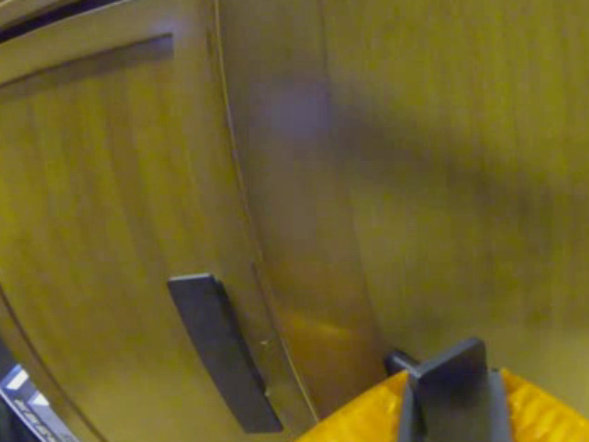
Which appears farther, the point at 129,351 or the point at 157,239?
the point at 129,351

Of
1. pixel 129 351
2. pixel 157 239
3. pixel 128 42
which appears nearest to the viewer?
pixel 128 42

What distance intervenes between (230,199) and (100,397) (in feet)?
0.827

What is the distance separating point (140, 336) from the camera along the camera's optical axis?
1.005 ft

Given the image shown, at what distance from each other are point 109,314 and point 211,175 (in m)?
0.146

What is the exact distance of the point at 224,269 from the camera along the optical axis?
0.881 feet

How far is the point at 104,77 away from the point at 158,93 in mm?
42

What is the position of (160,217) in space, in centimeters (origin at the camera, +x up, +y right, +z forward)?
(0.1, -8.4, 26.9)

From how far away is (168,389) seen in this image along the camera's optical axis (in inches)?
12.82

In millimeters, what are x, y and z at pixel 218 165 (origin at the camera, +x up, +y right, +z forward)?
(34, -44, 251)

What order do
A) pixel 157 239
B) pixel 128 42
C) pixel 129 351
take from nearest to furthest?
pixel 128 42 → pixel 157 239 → pixel 129 351

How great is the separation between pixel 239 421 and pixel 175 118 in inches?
8.70

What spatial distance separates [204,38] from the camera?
23.0cm

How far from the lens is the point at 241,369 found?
0.871ft

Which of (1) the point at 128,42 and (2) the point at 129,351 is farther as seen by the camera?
(2) the point at 129,351

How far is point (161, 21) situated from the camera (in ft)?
0.754

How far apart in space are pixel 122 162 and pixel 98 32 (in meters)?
0.091

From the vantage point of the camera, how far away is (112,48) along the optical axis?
0.238 metres

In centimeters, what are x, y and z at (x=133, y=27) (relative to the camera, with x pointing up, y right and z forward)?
(12.2, -10.5, 23.2)

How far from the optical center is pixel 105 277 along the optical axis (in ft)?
0.954

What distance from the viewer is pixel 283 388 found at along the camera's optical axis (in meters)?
0.298

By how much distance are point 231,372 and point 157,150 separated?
15.5cm
